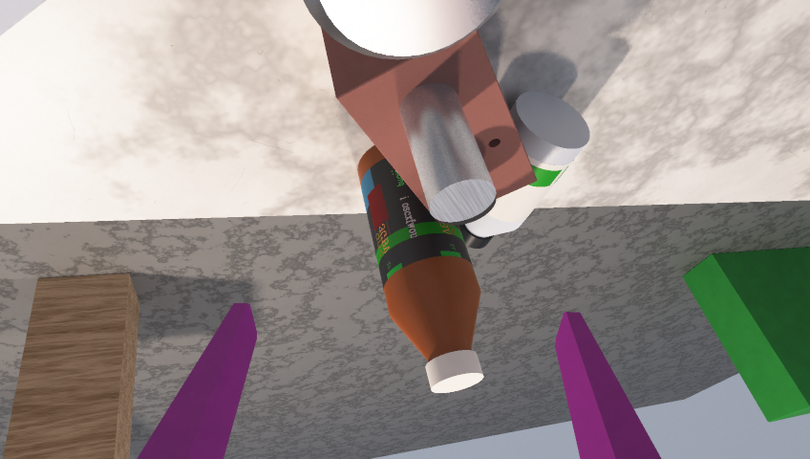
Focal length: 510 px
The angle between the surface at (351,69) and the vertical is 0°.
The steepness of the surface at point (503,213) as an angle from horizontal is 22°.
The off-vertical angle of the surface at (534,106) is 0°.
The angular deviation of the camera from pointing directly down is 57°.
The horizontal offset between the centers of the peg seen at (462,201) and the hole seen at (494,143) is 4.6 centimetres.
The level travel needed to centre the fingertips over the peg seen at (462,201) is 3.5 centimetres.
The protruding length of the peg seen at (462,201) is 5.3 centimetres.
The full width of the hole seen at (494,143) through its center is 0.6 centimetres.
